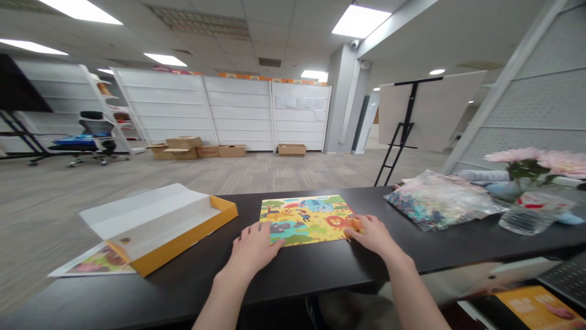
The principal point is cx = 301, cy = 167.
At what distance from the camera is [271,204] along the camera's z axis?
1.675 feet

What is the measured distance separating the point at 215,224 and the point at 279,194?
4.164 ft

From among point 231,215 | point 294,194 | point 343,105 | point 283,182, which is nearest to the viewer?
point 231,215

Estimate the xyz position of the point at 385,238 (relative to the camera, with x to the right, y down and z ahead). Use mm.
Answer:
(179, 201, 304)

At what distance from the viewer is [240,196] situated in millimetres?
1541

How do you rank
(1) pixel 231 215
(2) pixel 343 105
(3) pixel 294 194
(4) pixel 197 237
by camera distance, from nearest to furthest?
(4) pixel 197 237 → (1) pixel 231 215 → (3) pixel 294 194 → (2) pixel 343 105

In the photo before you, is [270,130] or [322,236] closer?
[322,236]

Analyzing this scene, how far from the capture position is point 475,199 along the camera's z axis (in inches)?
17.33

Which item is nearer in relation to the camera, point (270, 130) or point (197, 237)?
point (197, 237)

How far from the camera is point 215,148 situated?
280.5 cm

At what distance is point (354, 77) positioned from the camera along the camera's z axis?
8.121ft

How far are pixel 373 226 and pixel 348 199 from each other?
100.7 cm

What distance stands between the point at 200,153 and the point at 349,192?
9.443 feet

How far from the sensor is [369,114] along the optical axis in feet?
9.884

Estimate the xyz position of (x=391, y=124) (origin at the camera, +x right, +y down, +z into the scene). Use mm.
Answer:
(735, -460, 1162)

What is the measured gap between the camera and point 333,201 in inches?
21.07

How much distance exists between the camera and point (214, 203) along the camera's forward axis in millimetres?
465

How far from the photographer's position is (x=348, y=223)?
0.430m

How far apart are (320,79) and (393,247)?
14.848 ft

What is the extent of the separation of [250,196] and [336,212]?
1.308 m

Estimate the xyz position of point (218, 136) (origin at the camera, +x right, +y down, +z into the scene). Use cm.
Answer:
(-172.7, -84.8, 291.9)

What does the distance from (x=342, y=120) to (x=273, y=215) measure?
305.3 cm

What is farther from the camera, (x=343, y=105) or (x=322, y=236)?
(x=343, y=105)
